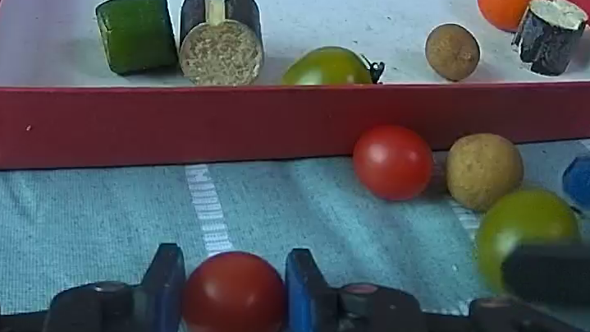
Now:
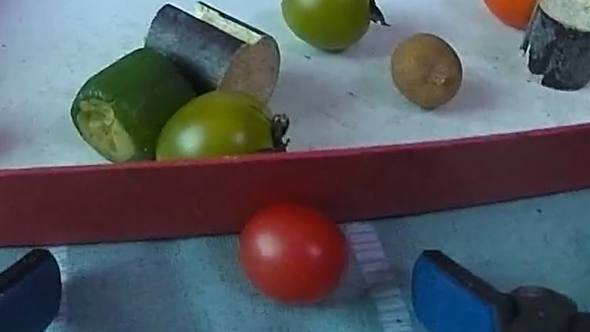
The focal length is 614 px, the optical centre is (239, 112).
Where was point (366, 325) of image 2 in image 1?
[447, 215]
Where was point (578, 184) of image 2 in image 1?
[569, 134]
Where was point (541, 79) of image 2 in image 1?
[530, 66]
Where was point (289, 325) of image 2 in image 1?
[393, 215]
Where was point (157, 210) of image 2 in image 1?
[291, 130]
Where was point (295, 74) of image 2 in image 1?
hidden
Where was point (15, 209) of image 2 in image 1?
[180, 126]
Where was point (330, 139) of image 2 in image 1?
hidden
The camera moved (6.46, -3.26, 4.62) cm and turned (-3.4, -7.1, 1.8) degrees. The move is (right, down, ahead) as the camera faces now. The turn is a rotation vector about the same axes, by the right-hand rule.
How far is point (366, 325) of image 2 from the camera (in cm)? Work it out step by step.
Same point in image 1: (447, 215)
Lens distortion: too large to triangulate
Depth by eye ~ 14.7 cm
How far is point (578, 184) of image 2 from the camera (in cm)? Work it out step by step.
Same point in image 1: (569, 134)
Lens distortion: too large to triangulate
Depth by eye ~ 17.6 cm
